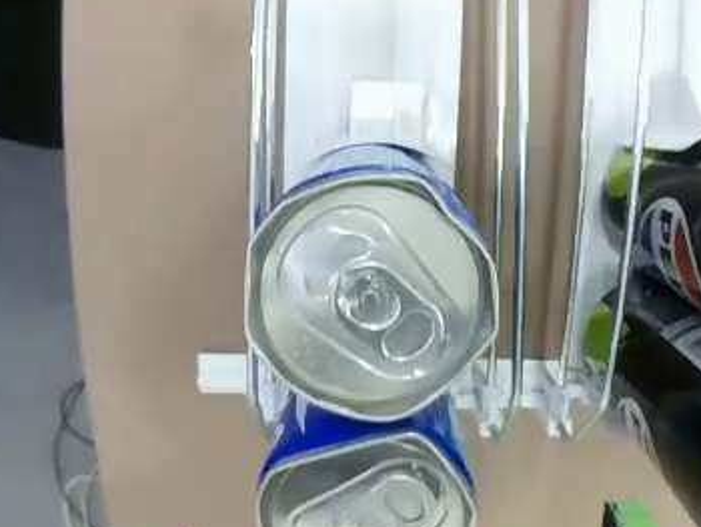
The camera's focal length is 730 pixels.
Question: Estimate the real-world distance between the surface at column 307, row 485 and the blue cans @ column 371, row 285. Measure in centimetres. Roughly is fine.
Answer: approximately 5 cm

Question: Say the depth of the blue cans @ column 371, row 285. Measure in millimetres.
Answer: approximately 147 mm

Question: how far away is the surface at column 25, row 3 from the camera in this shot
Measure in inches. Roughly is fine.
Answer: approximately 29 in

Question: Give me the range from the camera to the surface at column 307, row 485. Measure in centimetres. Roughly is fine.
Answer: approximately 15 cm

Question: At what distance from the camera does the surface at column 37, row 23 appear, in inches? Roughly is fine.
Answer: approximately 29 in

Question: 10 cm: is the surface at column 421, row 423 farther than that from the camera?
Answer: yes

